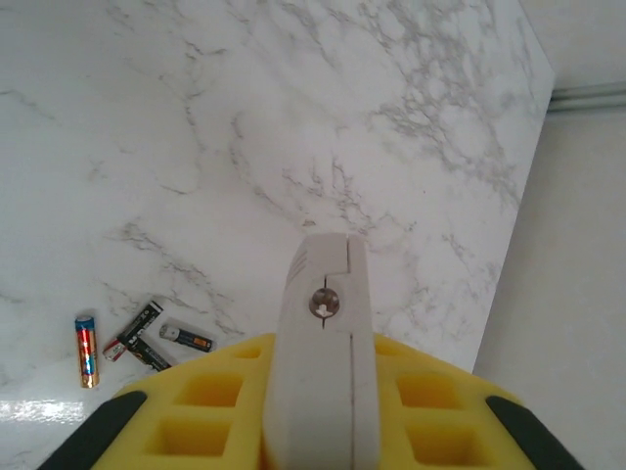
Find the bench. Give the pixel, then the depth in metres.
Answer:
(196, 117), 0.253 metres

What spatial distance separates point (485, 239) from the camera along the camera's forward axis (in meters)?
0.56

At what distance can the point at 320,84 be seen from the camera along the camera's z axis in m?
0.32

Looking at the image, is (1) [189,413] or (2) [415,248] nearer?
(1) [189,413]

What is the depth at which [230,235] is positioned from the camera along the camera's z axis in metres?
0.28

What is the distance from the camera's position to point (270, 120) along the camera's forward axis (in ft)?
0.95

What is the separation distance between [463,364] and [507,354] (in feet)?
0.29

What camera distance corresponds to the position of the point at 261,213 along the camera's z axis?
0.977 ft

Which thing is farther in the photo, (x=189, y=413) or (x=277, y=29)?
(x=277, y=29)

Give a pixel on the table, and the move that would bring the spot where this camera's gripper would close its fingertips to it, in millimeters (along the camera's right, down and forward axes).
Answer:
(294, 117), offset (-14, -121, 210)

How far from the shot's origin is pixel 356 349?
2.45 inches

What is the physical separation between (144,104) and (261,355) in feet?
0.68

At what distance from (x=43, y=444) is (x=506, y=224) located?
0.61 metres

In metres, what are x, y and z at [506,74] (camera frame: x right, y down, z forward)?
(0.268, -0.218, 0.523)

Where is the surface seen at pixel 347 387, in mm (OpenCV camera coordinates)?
(5, 23, 57)

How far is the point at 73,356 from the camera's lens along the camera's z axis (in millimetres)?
226

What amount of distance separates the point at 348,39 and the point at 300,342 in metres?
0.33

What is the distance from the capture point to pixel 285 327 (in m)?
0.07

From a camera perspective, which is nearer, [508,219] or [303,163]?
[303,163]
